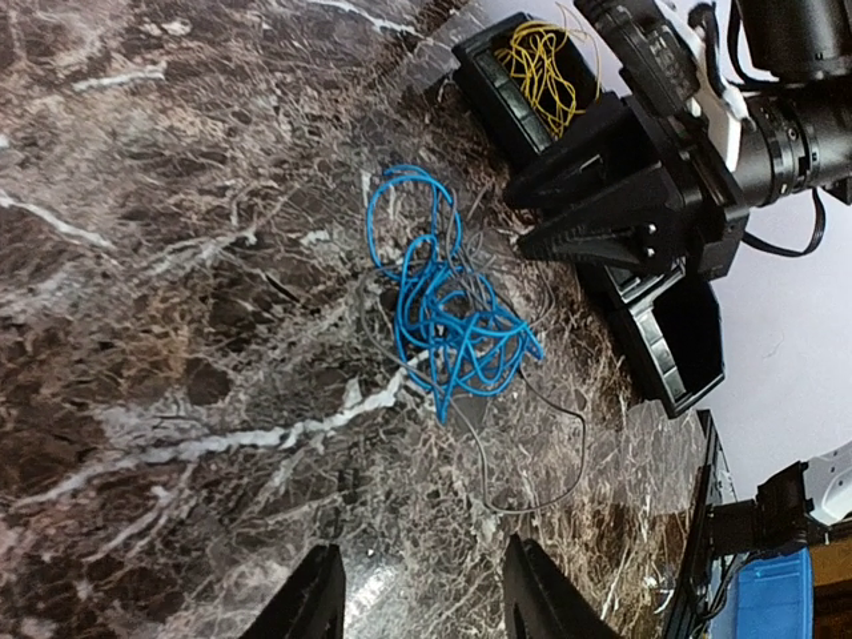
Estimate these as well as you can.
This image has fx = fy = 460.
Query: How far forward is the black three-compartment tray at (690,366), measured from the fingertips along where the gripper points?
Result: 27.3 centimetres along the approach axis.
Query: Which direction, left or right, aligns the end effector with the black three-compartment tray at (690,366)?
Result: Confirmed: right.
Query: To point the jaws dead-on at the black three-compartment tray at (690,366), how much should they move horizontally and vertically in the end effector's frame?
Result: The gripper should go 26.1 centimetres to the right and 10.9 centimetres down.
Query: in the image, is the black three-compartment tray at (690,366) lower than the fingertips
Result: No.
